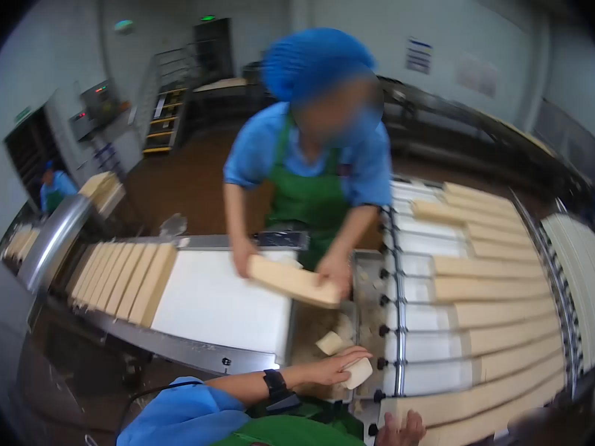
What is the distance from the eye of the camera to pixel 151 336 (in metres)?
0.622

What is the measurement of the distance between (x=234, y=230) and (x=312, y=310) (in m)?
0.785

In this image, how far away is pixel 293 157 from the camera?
629mm

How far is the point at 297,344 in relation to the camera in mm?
1319

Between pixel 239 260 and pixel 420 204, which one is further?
pixel 420 204

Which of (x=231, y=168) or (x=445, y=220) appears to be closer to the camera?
(x=231, y=168)

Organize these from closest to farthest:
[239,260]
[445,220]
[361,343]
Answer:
1. [239,260]
2. [445,220]
3. [361,343]

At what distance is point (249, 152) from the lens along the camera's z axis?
2.248ft

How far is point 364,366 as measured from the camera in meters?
0.440

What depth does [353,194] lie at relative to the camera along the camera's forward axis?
0.694 metres

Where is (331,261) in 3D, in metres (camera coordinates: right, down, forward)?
(0.095, 0.107, 0.634)

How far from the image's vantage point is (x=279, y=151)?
0.635 metres

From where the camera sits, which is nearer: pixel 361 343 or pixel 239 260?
pixel 239 260

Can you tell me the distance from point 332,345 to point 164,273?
69.2cm

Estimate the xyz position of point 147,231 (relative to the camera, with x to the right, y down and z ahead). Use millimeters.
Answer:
(-1781, 88, 2291)

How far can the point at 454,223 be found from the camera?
0.822 meters

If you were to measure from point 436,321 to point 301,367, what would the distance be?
442 mm

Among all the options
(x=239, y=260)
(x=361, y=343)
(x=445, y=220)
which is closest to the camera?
(x=239, y=260)

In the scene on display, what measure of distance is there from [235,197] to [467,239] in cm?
92.6

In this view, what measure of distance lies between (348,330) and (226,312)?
2.727 feet

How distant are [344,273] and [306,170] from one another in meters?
0.309

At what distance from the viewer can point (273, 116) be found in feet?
1.930

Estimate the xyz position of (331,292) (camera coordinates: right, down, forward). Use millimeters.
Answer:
(94, 193, 611)
